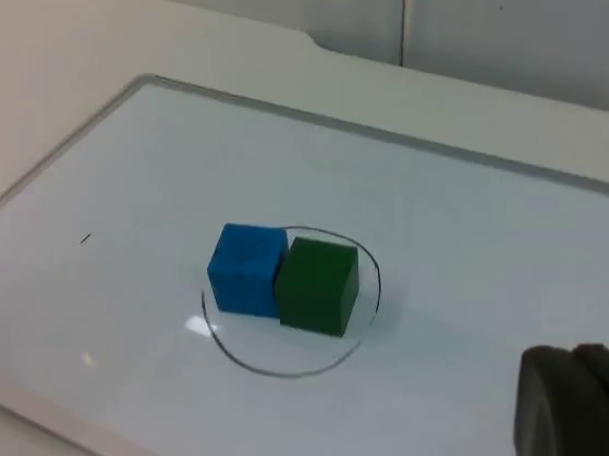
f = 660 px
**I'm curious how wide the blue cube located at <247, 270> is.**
~5.1 centimetres

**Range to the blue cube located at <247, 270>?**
~47.0 centimetres

